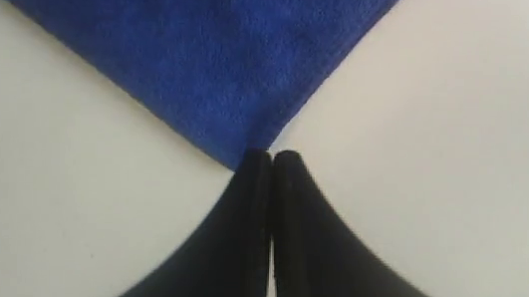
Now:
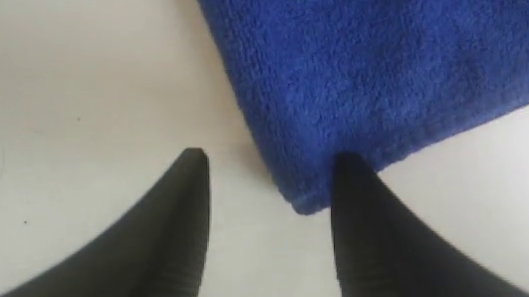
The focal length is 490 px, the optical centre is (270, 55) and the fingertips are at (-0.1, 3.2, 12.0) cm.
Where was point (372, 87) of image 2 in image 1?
[251, 80]
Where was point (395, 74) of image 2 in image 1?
[260, 65]
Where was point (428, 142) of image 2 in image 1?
[307, 94]
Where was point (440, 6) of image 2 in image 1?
[262, 14]
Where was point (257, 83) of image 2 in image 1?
[176, 113]
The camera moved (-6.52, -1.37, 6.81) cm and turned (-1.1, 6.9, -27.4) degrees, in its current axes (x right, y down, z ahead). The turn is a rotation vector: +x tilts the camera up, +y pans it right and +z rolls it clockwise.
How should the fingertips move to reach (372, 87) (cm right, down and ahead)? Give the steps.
Same point in image 1: (251, 80)
Lens distortion: small
With the camera's turn undone = (251, 80) rotated by (1.1, -6.9, 27.4) degrees = (186, 46)
Shift in x = 186 - 372 = -186 px
Pixels from centre = 186 - 270 = -84 px
Depth = (focal length × move right - pixels from centre × move ahead) / shift = (490 × (-6.52) - (-84) × 6.81) / (-186) = (-3194.8 - (-572.04)) / (-186) = -2622.76 / (-186) = 14.1 cm
Right of the camera = (x - centre x) × depth / focal length = (372 - 270) × 14.1 / 490 = 2.9 cm
Down from the camera = (y - centre y) × depth / focal length = (87 - 55) × 14.1 / 490 = 0.9 cm
From the fingertips = (right, down, depth) - fingertips = (2.9, 0.9, 14.1) - (-0.1, 3.2, 12.0) = (3.0, -2.3, 2.1) cm
Would closing now pinch that exact spot? no
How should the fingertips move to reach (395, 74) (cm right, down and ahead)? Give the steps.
Same point in image 1: (260, 65)
Lens distortion: small
With the camera's turn undone = (260, 65) rotated by (1.1, -6.9, 27.4) degrees = (201, 36)
Shift in x = 201 - 395 = -194 px
Pixels from centre = 201 - 270 = -69 px
Depth = (focal length × move right - pixels from centre × move ahead) / shift = (490 × (-6.52) - (-69) × 6.81) / (-194) = (-3194.8 - (-469.89)) / (-194) = -2724.91 / (-194) = 14.0 cm
Right of the camera = (x - centre x) × depth / focal length = (395 - 270) × 14.0 / 490 = 3.6 cm
Down from the camera = (y - centre y) × depth / focal length = (74 - 55) × 14.0 / 490 = 0.5 cm
From the fingertips = (right, down, depth) - fingertips = (3.6, 0.5, 14.0) - (-0.1, 3.2, 12.0) = (3.7, -2.7, 2.0) cm
Would closing now pinch that exact spot? no
